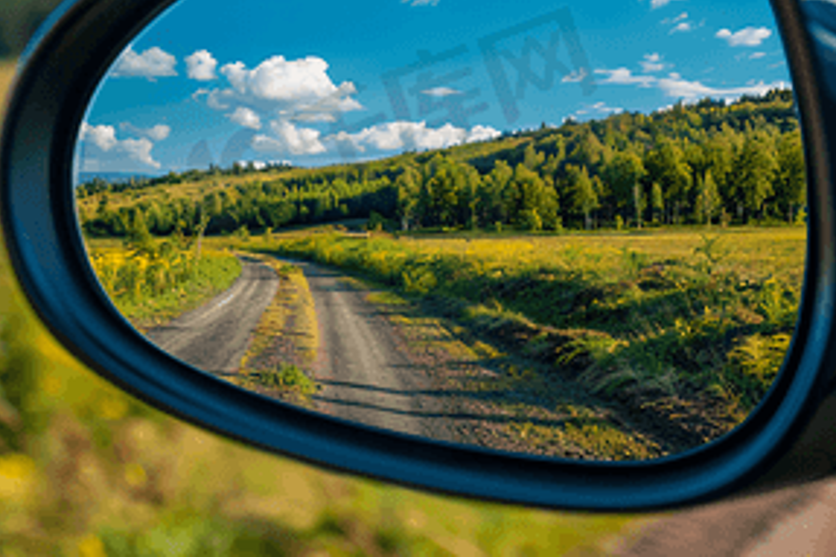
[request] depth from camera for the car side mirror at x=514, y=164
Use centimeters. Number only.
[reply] 26.9
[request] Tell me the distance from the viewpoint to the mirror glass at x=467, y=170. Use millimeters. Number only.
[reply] 275
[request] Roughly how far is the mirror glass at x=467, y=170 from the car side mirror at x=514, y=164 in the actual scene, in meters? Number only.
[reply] 0.011
